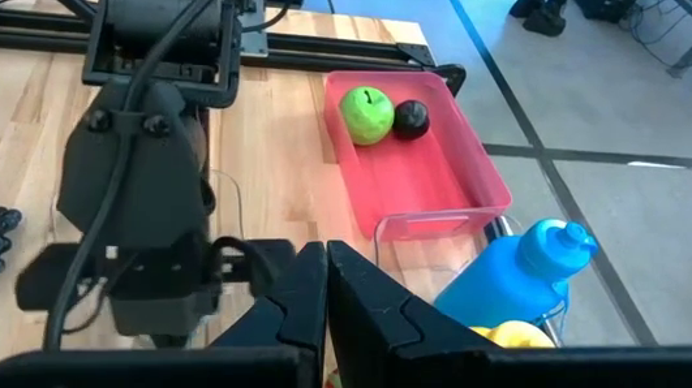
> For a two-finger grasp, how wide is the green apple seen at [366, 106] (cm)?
7.3 cm
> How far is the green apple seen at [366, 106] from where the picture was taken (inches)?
22.5 in
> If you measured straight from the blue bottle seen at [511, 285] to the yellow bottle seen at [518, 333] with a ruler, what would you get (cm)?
9.1 cm
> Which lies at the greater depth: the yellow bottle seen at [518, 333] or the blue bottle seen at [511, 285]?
the blue bottle
